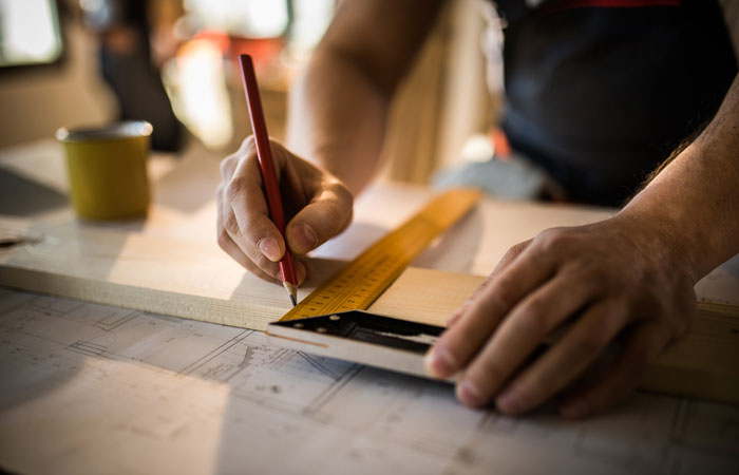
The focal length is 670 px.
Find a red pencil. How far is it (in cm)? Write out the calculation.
Position in the image: (268, 171)
Opposite edges: (243, 55), (296, 304)
Apparent size = √((296 − 243)² + (304 − 55)²) = 255 px
Real size ≈ 16.1 cm
Distance from the camera = focal length × real size ÷ apparent size = 670 × 16.1 ÷ 255 = 42.3 cm
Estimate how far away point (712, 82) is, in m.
0.624
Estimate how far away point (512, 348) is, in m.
0.318
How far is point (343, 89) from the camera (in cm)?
66.4
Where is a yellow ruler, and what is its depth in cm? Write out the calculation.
Position in the image: (385, 259)
Opposite edges: (280, 320), (478, 191)
Apparent size = √((478 − 280)² + (320 − 191)²) = 236 px
Real size ≈ 16.7 cm
Distance from the camera = focal length × real size ÷ apparent size = 670 × 16.7 ÷ 236 = 47.4 cm
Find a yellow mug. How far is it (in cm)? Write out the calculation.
Position in the image: (108, 169)
Opposite edges: (106, 127), (111, 219)
Apparent size = √((111 − 106)² + (219 − 127)²) = 92 px
Real size ≈ 8.1 cm
Distance from the camera = focal length × real size ÷ apparent size = 670 × 8.1 ÷ 92 = 59.0 cm
